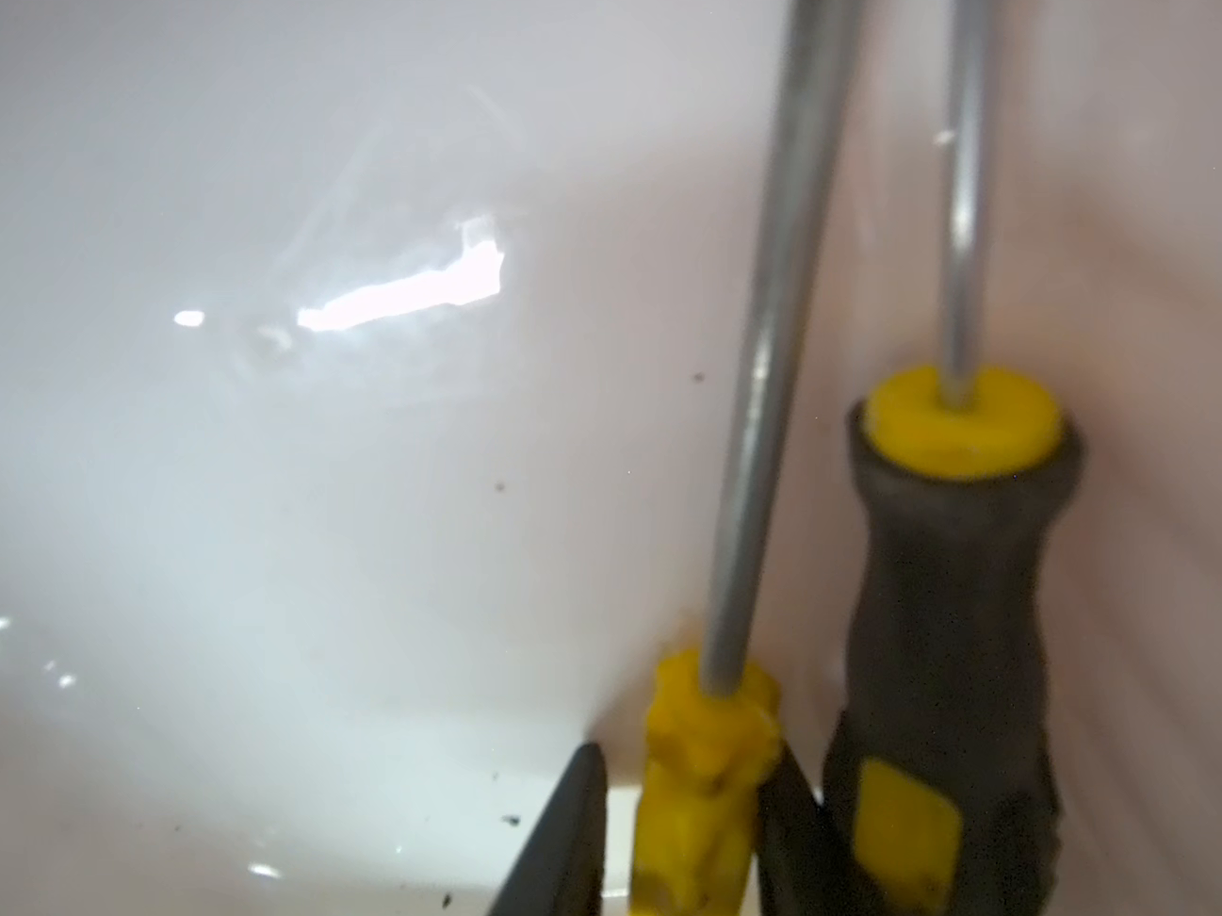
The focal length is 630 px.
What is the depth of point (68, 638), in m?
0.087
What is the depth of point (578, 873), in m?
0.075
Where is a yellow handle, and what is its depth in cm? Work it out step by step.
Position in the image: (700, 789)
Opposite edges: (637, 806), (756, 818)
Size in the image = √((756 - 637)² + (818 - 806)²) = 120 px
Real size ≈ 1.6 cm
Distance from the camera = focal length · real size / size in the image = 630 · 1.6 / 120 = 8.4 cm
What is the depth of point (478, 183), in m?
0.060
